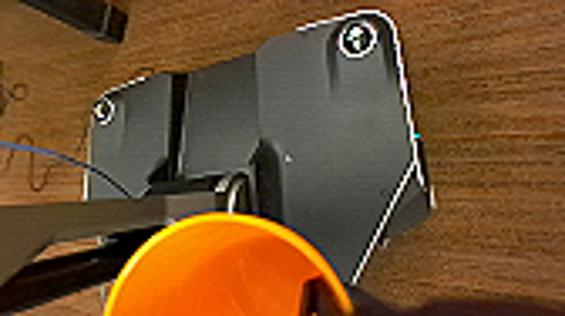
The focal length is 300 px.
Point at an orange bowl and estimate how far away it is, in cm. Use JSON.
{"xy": [220, 270], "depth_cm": 17.4}
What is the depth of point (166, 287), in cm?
15.3
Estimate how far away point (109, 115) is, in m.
0.644
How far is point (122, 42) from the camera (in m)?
0.963
